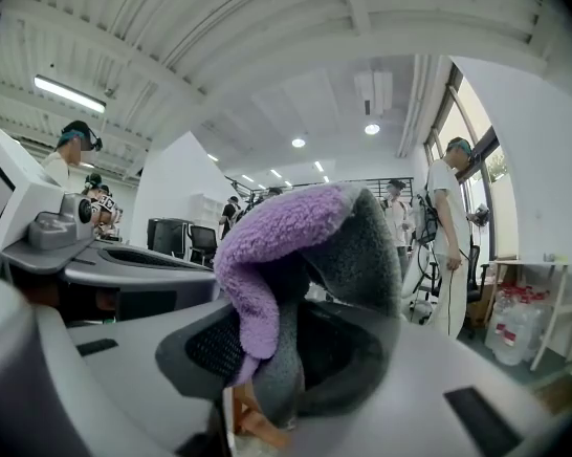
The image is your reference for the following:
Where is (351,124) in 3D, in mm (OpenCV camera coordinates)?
(2135, -3270, 4244)

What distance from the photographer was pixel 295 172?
6.22 meters

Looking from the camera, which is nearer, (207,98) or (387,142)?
(207,98)

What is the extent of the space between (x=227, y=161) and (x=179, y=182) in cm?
291.5

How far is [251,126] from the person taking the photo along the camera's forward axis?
4.44m

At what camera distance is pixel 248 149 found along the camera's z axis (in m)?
5.42

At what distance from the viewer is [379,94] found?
3019mm

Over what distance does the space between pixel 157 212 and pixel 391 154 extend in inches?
285.37

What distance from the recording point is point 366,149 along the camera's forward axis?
516.1 centimetres

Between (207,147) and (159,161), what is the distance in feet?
8.32

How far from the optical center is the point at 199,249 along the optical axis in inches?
78.32

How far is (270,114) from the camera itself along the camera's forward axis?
4091 millimetres

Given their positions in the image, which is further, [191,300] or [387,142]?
[387,142]

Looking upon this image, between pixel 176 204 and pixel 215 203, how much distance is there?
121.3 cm

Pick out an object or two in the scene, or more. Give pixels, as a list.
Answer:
- cloth [275, 262]

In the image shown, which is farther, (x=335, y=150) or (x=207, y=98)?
(x=335, y=150)

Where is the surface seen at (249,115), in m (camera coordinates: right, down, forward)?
(-1.059, -3.417, 4.024)

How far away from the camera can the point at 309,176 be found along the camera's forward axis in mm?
6173
